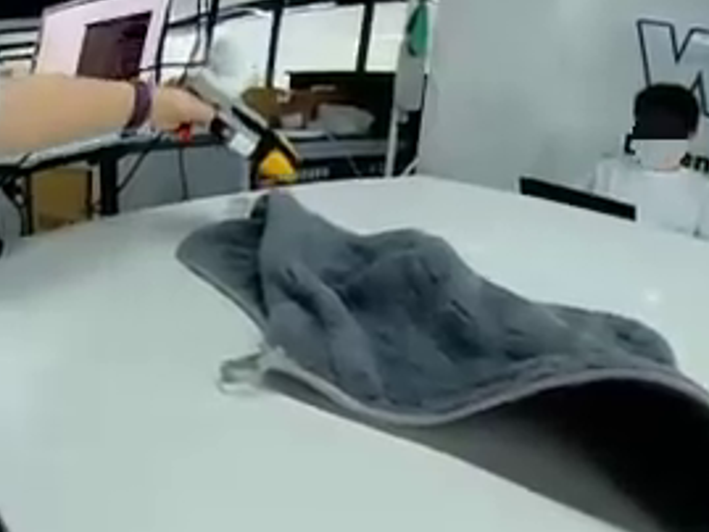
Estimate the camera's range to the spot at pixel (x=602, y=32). About 247.0 cm.
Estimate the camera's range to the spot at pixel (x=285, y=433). About 29.8 cm.
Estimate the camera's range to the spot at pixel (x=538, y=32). About 268.8 cm.
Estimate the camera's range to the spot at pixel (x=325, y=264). About 50.9 cm.
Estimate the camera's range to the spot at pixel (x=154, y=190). About 220.4 cm.
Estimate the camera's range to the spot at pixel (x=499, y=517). About 22.9 cm.
